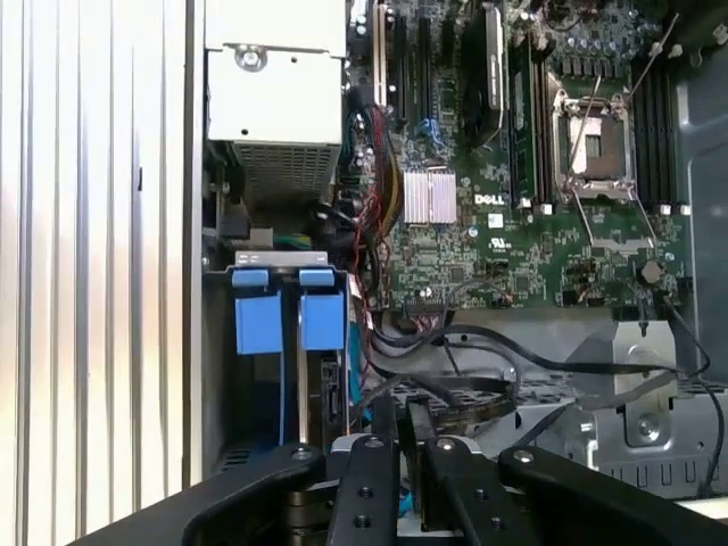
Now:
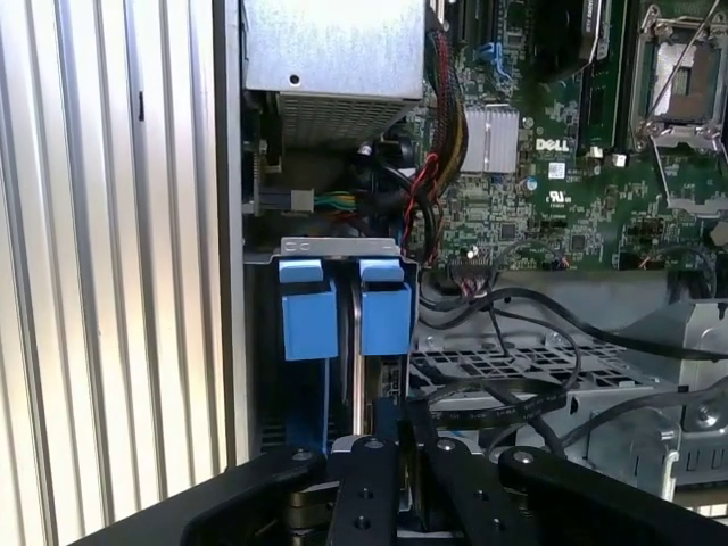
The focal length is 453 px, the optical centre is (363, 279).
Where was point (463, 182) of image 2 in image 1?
[413, 232]
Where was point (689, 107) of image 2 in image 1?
[604, 166]
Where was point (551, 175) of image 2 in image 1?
[490, 225]
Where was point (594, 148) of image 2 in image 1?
[523, 199]
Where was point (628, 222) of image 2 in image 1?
[566, 264]
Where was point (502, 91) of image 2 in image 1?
[441, 157]
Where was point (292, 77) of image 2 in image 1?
[243, 131]
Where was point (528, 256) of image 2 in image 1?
[477, 296]
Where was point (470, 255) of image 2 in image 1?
[423, 294]
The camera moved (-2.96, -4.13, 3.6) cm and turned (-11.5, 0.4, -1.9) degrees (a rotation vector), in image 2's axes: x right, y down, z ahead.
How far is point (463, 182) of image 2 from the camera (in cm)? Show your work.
Match in image 1: (413, 232)
Lens distortion: small
Without the rotation = (413, 232) rotated by (11.5, -0.4, 1.9) degrees = (415, 139)
Shift in x = 415 - 463 = -48 px
Pixels from centre = 415 - 363 = 52 px
Depth = (focal length * move right - pixels from centre * move ahead) / shift = (453 * (-2.96) - 52 * 3.6) / (-48) = (-1340.88 - 187.2) / (-48) = -1528.08 / (-48) = 31.8 cm
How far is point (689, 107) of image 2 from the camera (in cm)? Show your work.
Match in image 1: (604, 166)
Lens distortion: small
Without the rotation = (604, 166) rotated by (11.5, -0.4, 1.9) degrees = (623, 72)
Shift in x = 623 - 689 = -66 px
Pixels from centre = 623 - 363 = 260 px
Depth = (focal length * move right - pixels from centre * move ahead) / shift = (453 * (-2.96) - 260 * 3.6) / (-66) = (-1340.88 - 936) / (-66) = -2276.88 / (-66) = 34.5 cm
